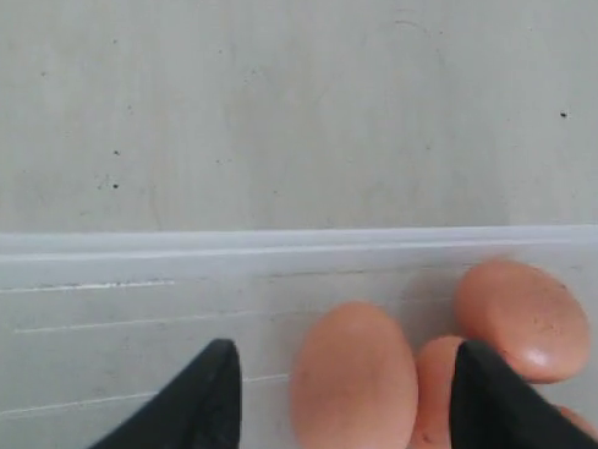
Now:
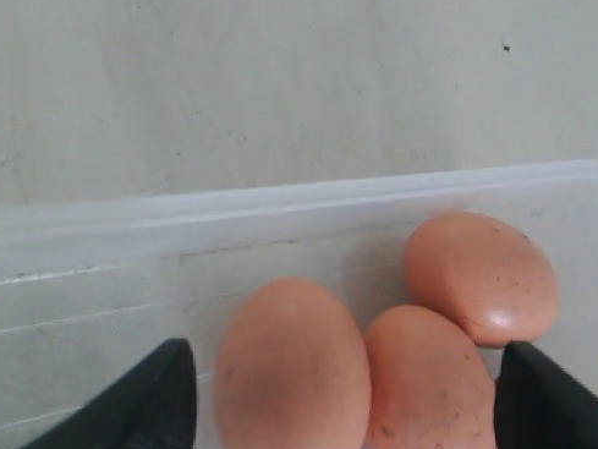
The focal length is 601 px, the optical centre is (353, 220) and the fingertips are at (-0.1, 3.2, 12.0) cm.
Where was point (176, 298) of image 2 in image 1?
[266, 309]
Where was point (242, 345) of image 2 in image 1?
[318, 352]
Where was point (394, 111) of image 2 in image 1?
[457, 166]
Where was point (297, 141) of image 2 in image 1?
[372, 187]
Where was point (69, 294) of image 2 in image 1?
[184, 298]
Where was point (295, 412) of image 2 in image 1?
[353, 412]
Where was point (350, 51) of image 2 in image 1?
[423, 113]
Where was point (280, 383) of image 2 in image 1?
[343, 387]
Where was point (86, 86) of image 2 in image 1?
[208, 133]
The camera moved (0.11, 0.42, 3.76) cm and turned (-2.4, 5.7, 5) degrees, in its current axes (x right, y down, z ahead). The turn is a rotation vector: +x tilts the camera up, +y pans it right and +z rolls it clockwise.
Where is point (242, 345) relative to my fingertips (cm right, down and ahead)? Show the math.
In image 1: (318, 352)
Lens distortion: small
With the camera's turn undone = (318, 352) rotated by (2.4, -5.7, -5) degrees = (269, 332)
Disparity in x = 269 - 242 = 27 px
Pixels from centre = 269 - 353 = -84 px
Depth = (focal length * move right - pixels from centre * move ahead) / disparity = (601 * 0.11 - (-84) * 3.76) / 27 = (66.11 - (-315.84)) / 27 = 381.95 / 27 = 14.1 cm
Right of the camera = (x - centre x) * depth / focal length = (242 - 353) * 14.1 / 601 = -2.6 cm
Down from the camera = (y - centre y) * depth / focal length = (345 - 220) * 14.1 / 601 = 2.9 cm
Offset = (right, down, depth) - fingertips = (-2.6, 2.9, 14.1) - (-0.1, 3.2, 12.0) = (-2.5, -0.3, 2.1) cm
Between the fingers? no
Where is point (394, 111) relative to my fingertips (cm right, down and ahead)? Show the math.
In image 1: (457, 166)
Lens distortion: small
With the camera's turn undone = (457, 166) rotated by (2.4, -5.7, -5) degrees = (391, 135)
Disparity in y = 135 - 111 = 24 px
Pixels from centre = 135 - 220 = -85 px
Depth = (focal length * move down - pixels from centre * move ahead) / disparity = (601 * 0.42 - (-85) * 3.76) / 24 = (252.42 - (-319.6)) / 24 = 572.02 / 24 = 23.8 cm
Right of the camera = (x - centre x) * depth / focal length = (394 - 353) * 23.8 / 601 = 1.6 cm
Down from the camera = (y - centre y) * depth / focal length = (111 - 220) * 23.8 / 601 = -4.3 cm
Offset = (right, down, depth) - fingertips = (1.6, -4.3, 23.8) - (-0.1, 3.2, 12.0) = (1.7, -7.5, 11.8) cm
Between the fingers? no
